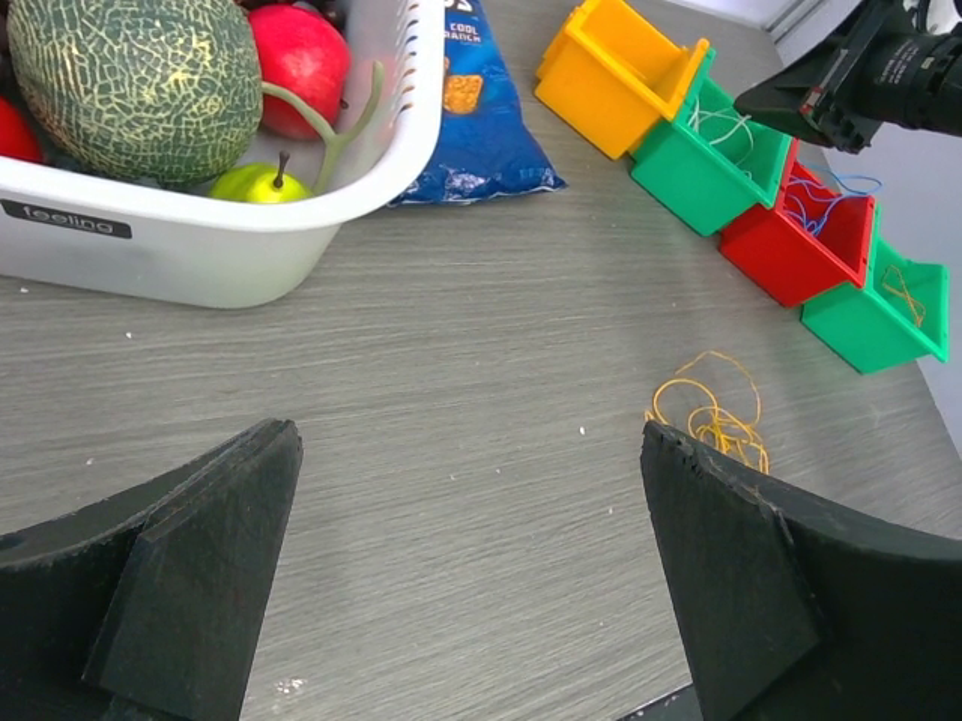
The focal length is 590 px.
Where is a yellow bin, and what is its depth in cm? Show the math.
Pixel: (612, 75)
Endpoints: (550, 46), (679, 108)
Span in the image = √((679 − 550)² + (108 − 46)²) = 143 px
Actual span ≈ 12.6 cm
Depth = focal length × actual span / span in the image = 590 × 12.6 / 143 = 52.0 cm
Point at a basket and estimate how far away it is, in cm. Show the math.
Pixel: (699, 179)
Endpoints: (669, 123), (770, 207)
Span in the image = √((770 − 669)² + (207 − 123)²) = 131 px
Actual span ≈ 11.7 cm
Depth = focal length × actual span / span in the image = 590 × 11.7 / 131 = 52.7 cm
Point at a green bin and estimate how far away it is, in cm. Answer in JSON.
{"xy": [866, 323], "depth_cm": 57.8}
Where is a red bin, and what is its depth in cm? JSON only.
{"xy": [792, 263], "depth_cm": 56.6}
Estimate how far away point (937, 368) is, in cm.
69.5
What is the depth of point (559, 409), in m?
0.444
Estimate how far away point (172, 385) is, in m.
0.332
